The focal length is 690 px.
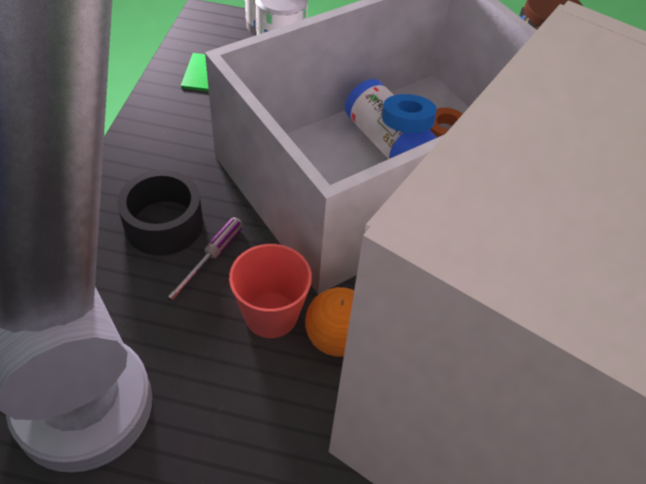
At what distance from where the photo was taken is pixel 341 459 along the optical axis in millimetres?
687

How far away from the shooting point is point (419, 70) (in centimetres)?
103.5

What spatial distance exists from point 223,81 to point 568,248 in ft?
1.611

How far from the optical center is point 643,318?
1.284 ft

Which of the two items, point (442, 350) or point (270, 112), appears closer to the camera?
point (442, 350)

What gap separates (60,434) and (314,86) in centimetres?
53.3

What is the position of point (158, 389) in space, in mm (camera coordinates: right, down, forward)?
(-172, 155, 726)

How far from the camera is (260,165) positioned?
798 millimetres

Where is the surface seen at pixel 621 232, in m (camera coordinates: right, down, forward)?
(0.185, -0.006, 0.429)

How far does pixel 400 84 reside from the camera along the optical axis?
1.032 metres

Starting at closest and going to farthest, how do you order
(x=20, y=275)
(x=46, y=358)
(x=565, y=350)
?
1. (x=565, y=350)
2. (x=20, y=275)
3. (x=46, y=358)

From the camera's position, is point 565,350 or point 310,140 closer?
point 565,350

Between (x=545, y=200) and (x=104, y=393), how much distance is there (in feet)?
1.433

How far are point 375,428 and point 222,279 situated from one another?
302 mm

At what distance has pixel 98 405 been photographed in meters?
0.648

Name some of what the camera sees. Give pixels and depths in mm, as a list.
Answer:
- screwdriver (212, 251): 819 mm
- cup (270, 288): 797 mm

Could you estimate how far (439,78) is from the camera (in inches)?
41.50

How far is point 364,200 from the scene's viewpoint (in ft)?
2.352
